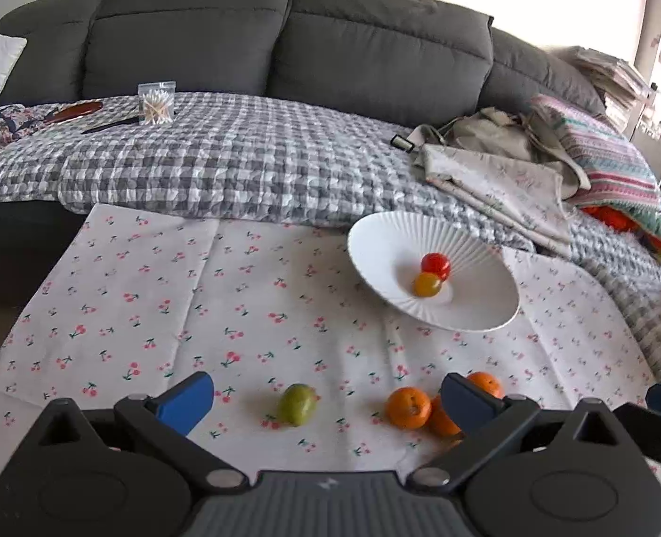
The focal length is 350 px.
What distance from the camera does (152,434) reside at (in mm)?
70

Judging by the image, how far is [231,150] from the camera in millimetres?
460

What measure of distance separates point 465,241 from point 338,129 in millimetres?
386

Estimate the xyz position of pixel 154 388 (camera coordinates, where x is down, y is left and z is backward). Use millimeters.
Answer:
(94, 141, -243)

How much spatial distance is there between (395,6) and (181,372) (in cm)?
101.2

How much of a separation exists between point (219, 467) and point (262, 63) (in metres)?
0.971

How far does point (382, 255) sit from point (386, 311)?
8.1cm

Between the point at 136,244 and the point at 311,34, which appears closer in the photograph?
the point at 136,244

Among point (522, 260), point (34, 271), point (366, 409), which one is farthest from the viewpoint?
point (522, 260)

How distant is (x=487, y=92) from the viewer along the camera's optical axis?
33.81 inches

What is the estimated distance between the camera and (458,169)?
59.3 centimetres

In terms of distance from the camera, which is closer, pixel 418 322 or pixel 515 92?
pixel 418 322

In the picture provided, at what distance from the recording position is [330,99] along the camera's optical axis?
83.4 centimetres

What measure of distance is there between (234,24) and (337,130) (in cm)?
45.9

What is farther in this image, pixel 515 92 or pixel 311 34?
pixel 515 92

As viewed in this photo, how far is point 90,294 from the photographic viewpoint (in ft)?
0.982

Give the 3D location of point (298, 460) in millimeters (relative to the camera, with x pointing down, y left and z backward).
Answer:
(137, 23, -224)

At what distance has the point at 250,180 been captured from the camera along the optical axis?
44.3cm

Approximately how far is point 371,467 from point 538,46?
1443 mm

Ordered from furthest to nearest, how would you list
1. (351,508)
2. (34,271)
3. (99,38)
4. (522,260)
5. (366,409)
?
(99,38) > (522,260) > (34,271) > (366,409) > (351,508)

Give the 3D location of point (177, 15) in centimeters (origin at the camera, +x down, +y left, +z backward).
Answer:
(-70.9, 41.5, -71.0)

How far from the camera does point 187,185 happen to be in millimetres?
423

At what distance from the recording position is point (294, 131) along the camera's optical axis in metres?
0.595
